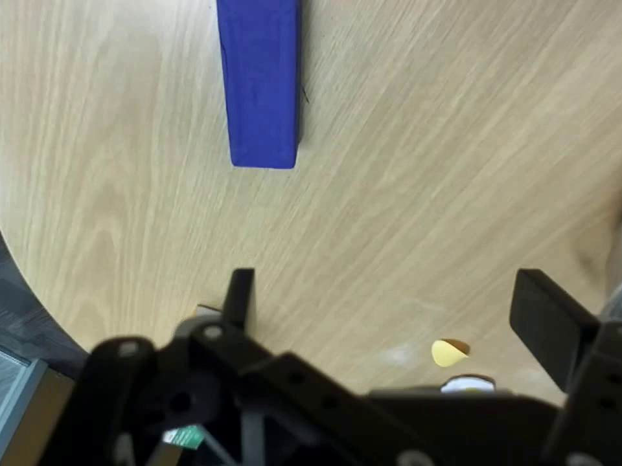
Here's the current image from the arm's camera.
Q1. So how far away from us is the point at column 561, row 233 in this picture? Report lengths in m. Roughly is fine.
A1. about 0.45 meters

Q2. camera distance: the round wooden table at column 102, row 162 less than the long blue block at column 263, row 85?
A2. nope

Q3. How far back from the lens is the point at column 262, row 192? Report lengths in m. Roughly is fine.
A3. about 0.42 meters

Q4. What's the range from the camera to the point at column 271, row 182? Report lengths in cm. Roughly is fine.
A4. about 41 centimeters

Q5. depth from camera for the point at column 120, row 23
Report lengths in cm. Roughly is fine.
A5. about 32 centimeters

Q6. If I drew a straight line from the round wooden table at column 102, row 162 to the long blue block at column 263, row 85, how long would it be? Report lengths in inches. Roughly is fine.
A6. about 7 inches

